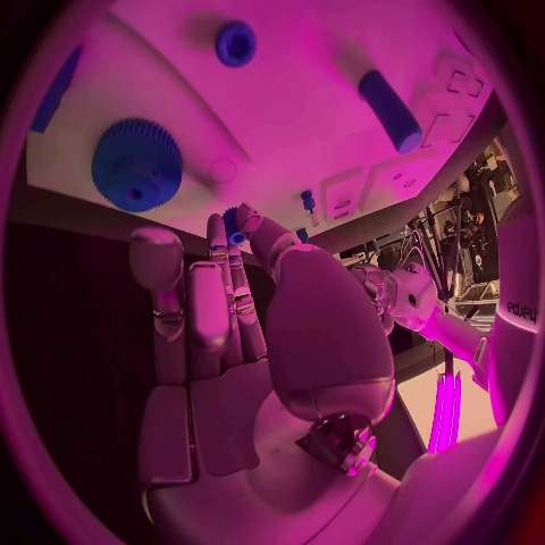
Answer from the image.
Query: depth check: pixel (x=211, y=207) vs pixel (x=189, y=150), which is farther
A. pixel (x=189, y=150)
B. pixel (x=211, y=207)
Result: B.
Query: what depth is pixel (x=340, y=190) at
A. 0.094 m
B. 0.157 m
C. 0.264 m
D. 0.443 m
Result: B.
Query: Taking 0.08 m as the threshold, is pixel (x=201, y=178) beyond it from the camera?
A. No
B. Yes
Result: B.
